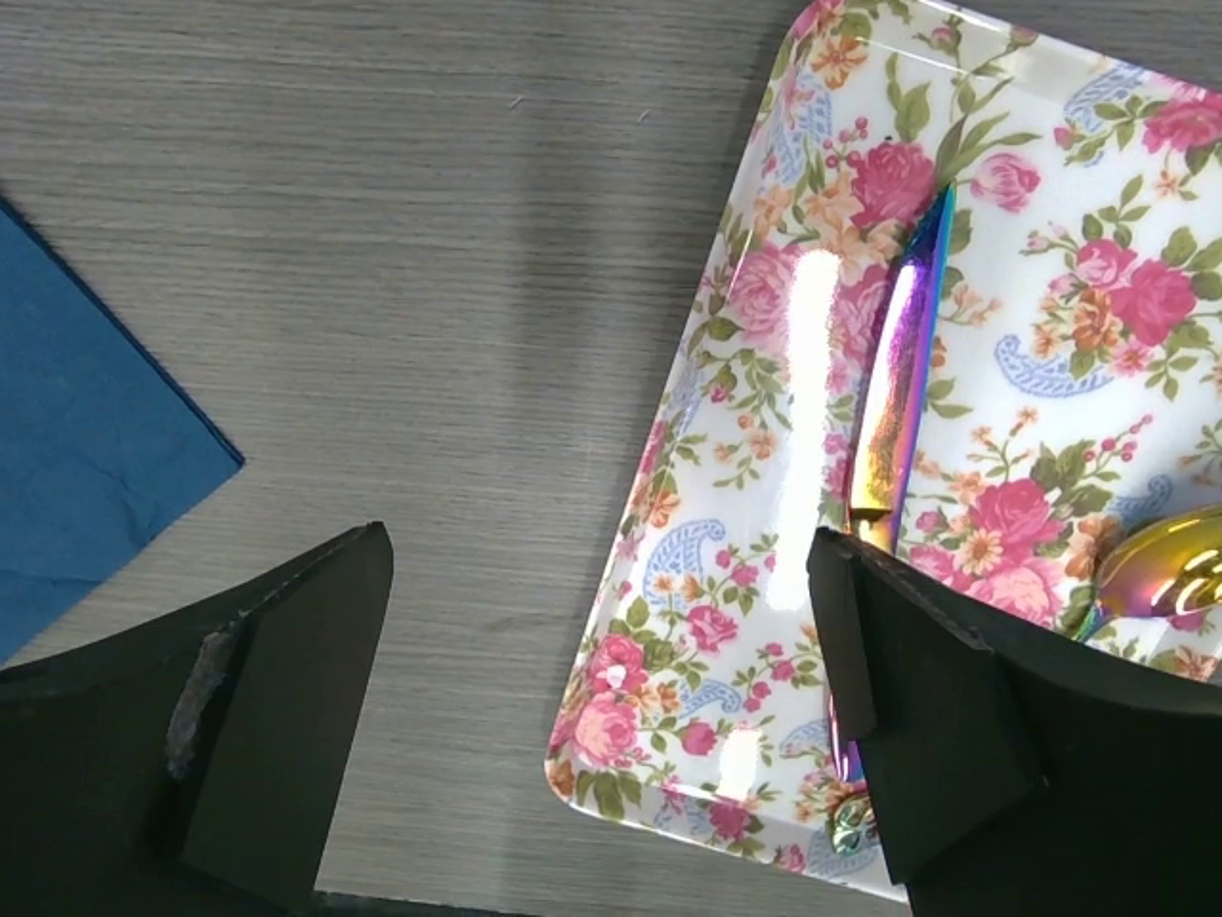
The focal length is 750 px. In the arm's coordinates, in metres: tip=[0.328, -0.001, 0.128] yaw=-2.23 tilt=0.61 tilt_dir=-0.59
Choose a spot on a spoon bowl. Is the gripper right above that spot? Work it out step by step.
Spoon bowl: pixel (1167, 560)
Going straight down, the gripper lands at: (623, 421)
Error right in the image: about 0.184 m
Error up in the image: about -0.041 m
Image right, in the arm's axes = (cos(yaw), sin(yaw)) = (cos(-2.23), sin(-2.23)) = (-0.612, -0.790)
Image up, in the arm's axes = (-sin(yaw), cos(yaw)) = (0.790, -0.612)
Move = error right * image right + error up * image up = 0.184 * (-0.612, -0.790) + (-0.041) * (0.790, -0.612) = (-0.145, -0.120) m
Target = tip + move = (0.328, -0.001) + (-0.145, -0.120) = (0.183, -0.121) m
Distance to move = sqrt((-0.145)^2 + (-0.120)^2) = 0.188 m
Lined up (within 0.02 m)? 0.188 >= 0.02, so no
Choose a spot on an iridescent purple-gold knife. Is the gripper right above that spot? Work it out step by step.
Iridescent purple-gold knife: pixel (900, 381)
Going straight down, the gripper lands at: (623, 421)
Error right in the image: about 0.091 m
Error up in the image: about 0.017 m
Image right, in the arm's axes = (cos(yaw), sin(yaw)) = (cos(-2.23), sin(-2.23)) = (-0.612, -0.790)
Image up, in the arm's axes = (-sin(yaw), cos(yaw)) = (0.790, -0.612)
Move = error right * image right + error up * image up = 0.091 * (-0.612, -0.790) + 0.017 * (0.790, -0.612) = (-0.042, -0.082) m
Target = tip + move = (0.328, -0.001) + (-0.042, -0.082) = (0.286, -0.083) m
Distance to move = sqrt((-0.042)^2 + (-0.082)^2) = 0.092 m
Lined up (within 0.02 m)? 0.092 >= 0.02, so no
